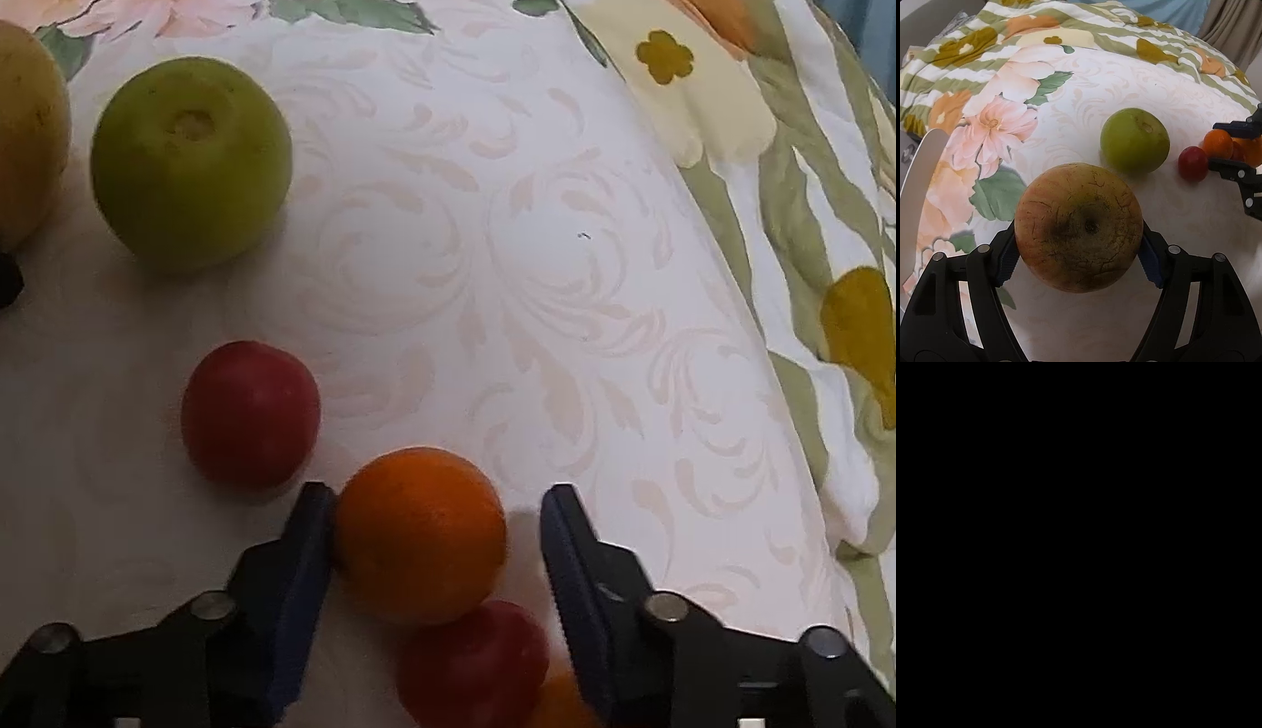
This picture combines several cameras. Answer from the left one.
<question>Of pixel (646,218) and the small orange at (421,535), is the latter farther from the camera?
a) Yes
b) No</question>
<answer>b</answer>
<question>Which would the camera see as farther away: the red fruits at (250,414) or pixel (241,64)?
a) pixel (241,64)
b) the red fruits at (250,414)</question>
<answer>a</answer>
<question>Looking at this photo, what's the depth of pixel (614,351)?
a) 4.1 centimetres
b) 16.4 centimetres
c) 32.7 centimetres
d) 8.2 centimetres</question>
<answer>b</answer>
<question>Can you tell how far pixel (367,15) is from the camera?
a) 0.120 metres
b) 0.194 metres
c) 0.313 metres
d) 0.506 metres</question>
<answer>b</answer>
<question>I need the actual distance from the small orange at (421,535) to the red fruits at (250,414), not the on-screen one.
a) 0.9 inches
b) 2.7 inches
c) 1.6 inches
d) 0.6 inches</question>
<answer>c</answer>
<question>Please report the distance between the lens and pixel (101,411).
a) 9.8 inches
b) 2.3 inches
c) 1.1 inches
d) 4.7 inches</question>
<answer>d</answer>
